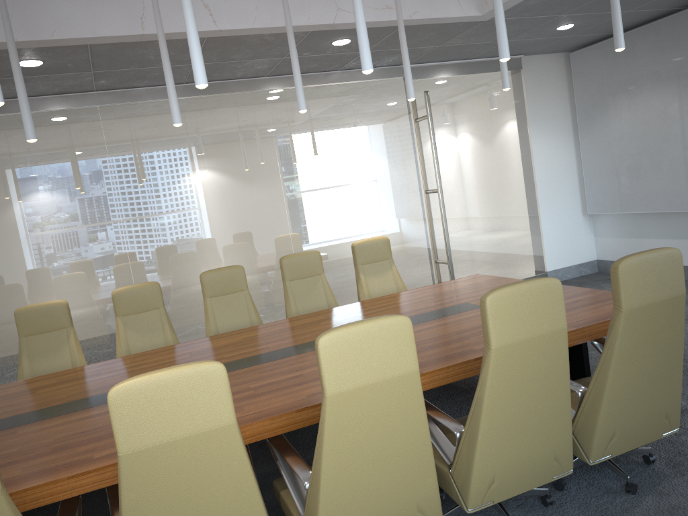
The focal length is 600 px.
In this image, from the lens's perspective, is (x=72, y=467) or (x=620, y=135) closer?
(x=72, y=467)

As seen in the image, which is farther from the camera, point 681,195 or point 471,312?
point 681,195

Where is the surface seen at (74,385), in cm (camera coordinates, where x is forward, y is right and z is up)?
(421, -191, -90)

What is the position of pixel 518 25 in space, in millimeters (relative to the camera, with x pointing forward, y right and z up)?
(6880, 2013, 2688)

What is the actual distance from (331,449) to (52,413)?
2.06m

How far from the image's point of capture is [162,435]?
7.19 feet

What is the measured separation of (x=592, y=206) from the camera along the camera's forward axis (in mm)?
9238

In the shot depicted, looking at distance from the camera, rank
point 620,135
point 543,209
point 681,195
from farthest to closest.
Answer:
1. point 543,209
2. point 620,135
3. point 681,195

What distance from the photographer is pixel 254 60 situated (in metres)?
6.56

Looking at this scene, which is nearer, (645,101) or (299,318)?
(299,318)

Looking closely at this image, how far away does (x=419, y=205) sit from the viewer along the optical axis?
8409 millimetres

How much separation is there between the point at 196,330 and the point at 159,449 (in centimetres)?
531

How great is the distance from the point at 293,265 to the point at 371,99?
10.5 feet

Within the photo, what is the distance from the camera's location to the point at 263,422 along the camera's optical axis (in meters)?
2.97

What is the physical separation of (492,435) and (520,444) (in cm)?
20

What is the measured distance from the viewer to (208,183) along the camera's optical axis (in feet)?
24.1

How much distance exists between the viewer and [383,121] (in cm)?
815

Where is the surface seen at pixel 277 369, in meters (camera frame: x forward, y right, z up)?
(3.82, -0.42, -0.71)

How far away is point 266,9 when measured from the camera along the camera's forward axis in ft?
17.5

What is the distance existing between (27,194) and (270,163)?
9.22 ft

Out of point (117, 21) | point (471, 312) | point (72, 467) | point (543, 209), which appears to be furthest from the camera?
point (543, 209)

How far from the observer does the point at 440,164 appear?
8.54 meters

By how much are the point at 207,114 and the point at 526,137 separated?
15.7ft
